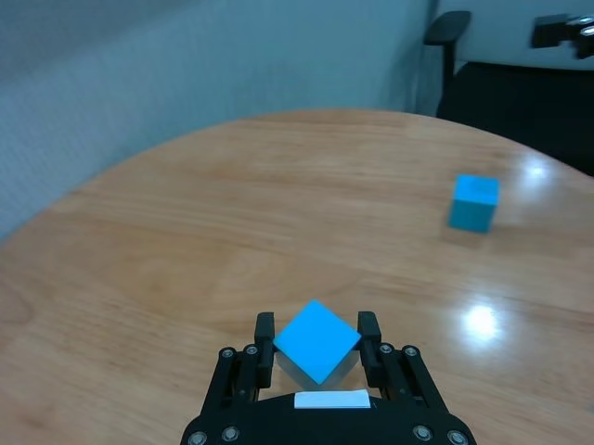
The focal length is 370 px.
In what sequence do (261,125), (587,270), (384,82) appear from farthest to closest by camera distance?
1. (384,82)
2. (261,125)
3. (587,270)

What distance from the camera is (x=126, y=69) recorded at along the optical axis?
0.418 metres

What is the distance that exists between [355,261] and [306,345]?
129mm

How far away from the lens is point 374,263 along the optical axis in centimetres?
27.7

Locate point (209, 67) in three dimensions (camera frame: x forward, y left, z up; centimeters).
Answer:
(51.3, 11.8, 22.5)

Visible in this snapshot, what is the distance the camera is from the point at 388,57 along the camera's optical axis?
0.995 meters

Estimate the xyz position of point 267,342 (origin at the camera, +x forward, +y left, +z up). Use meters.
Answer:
(0.157, 0.011, -0.050)

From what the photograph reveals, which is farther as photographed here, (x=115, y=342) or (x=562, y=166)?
(x=562, y=166)

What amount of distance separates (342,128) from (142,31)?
0.257 m

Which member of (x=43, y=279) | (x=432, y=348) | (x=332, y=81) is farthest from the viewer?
(x=332, y=81)

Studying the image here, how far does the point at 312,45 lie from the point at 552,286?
2.002 feet

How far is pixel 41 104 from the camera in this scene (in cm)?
35.9

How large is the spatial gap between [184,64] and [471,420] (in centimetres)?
49.0

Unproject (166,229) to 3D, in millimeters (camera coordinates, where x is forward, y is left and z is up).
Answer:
(339, 118, -3)

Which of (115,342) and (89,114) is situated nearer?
(115,342)

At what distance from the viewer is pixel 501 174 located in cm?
32.2

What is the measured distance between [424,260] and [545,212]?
0.356 ft

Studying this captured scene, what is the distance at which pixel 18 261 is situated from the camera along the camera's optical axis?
0.338 metres

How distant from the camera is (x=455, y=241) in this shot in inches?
11.00

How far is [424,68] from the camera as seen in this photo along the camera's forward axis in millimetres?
1241

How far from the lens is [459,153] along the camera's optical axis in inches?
13.83

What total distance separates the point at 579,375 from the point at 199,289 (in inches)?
9.85

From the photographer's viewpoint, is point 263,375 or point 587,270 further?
point 587,270
